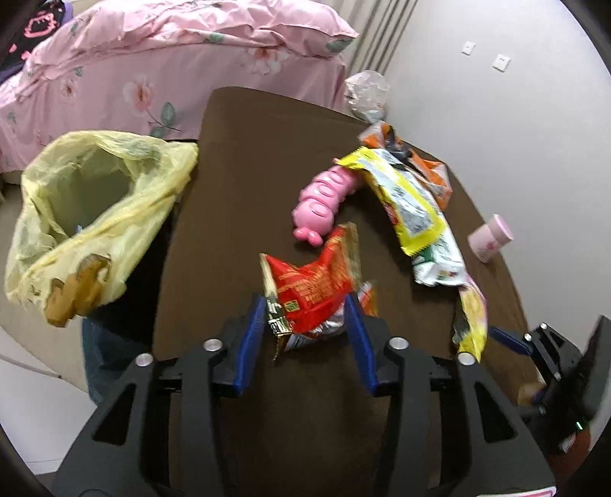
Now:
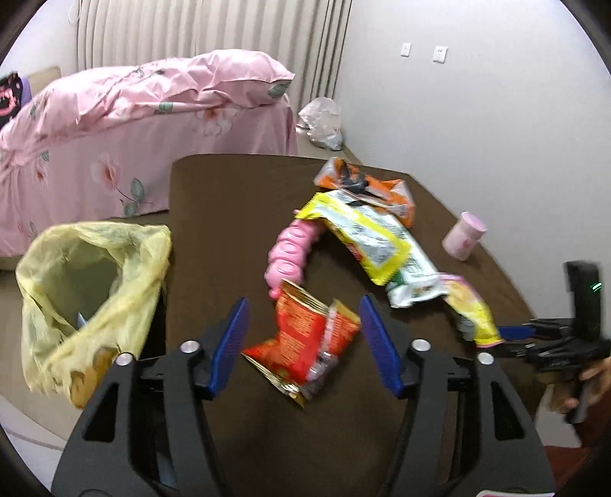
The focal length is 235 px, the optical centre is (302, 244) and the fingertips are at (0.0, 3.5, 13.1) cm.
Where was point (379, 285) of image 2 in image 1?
[408, 255]
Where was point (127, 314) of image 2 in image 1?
[128, 224]
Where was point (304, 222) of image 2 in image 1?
[344, 171]
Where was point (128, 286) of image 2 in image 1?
[138, 196]
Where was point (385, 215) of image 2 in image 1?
[425, 189]
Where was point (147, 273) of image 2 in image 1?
[162, 183]
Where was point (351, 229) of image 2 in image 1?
[391, 190]
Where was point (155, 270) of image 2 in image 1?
[173, 180]
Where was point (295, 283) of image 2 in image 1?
[324, 228]
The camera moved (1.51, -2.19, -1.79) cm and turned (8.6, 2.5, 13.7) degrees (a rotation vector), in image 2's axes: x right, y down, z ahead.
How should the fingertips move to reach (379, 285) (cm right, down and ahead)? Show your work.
Match in image 1: (408, 255)
Lens distortion: too large to triangulate
Depth ≈ 21.4 cm
Right of the camera ≈ 7.4 cm
Down from the camera ≈ 3.9 cm
Offset = (right, down, depth) - fingertips = (7.4, 3.9, 21.4) - (0.0, 3.5, 13.1) = (7.4, 0.4, 8.3) cm
Would closing now pinch that exact spot? no
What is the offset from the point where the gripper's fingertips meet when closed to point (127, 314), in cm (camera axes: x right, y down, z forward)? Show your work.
Match in image 1: (128, 224)
Lens distortion: too large to triangulate
Depth ≈ 14.5 cm
Right of the camera ≈ -14.3 cm
Down from the camera ≈ 5.7 cm
Offset = (right, down, depth) - fingertips = (-14.3, 5.7, 14.5) - (0.0, 3.5, 13.1) = (-14.3, 2.2, 1.4) cm
Would closing now pinch that exact spot? no
